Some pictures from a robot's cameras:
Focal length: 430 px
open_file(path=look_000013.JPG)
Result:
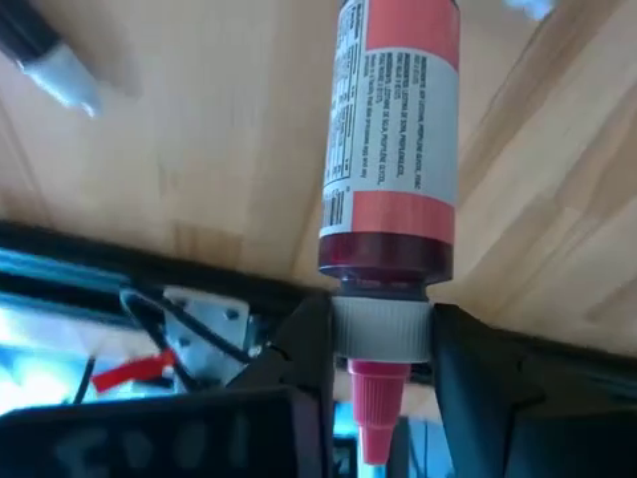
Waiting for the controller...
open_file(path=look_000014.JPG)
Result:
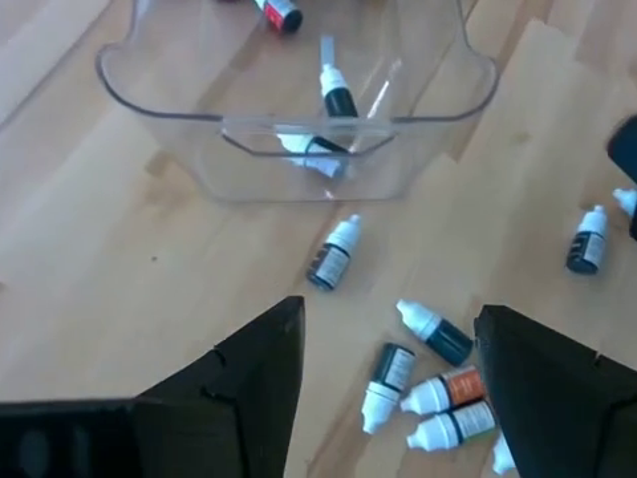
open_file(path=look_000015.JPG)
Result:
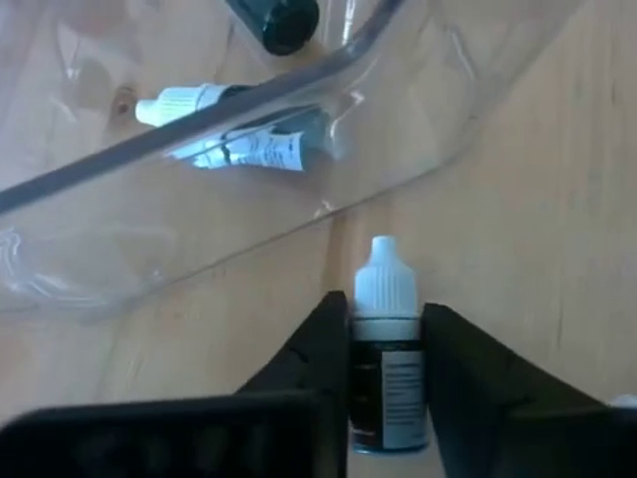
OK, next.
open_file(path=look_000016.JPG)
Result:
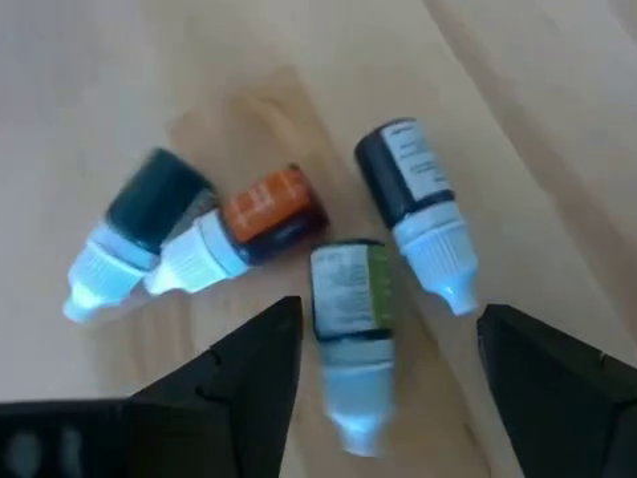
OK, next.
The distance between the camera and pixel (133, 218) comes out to 119 millimetres.
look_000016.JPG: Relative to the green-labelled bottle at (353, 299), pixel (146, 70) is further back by 51 millimetres.
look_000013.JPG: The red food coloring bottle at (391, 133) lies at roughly 98 millimetres from the camera.
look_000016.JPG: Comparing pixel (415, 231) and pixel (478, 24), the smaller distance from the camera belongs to pixel (415, 231).
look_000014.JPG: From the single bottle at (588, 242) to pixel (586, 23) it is 214 millimetres.
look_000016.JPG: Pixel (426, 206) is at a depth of 103 millimetres.
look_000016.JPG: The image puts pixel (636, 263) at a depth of 111 millimetres.
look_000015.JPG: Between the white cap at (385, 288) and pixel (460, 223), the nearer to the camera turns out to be the white cap at (385, 288).
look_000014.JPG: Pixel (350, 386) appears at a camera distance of 253 millimetres.
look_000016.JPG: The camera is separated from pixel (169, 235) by 122 millimetres.
